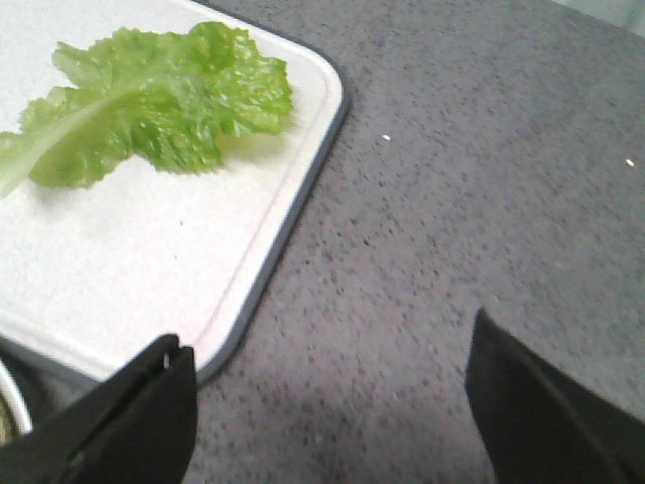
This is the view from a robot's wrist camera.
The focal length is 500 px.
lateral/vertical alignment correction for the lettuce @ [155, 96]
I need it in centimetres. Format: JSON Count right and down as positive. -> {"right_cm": -9.4, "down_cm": -4.4}
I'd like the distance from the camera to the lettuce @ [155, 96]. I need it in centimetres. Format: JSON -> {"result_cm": 27.4}
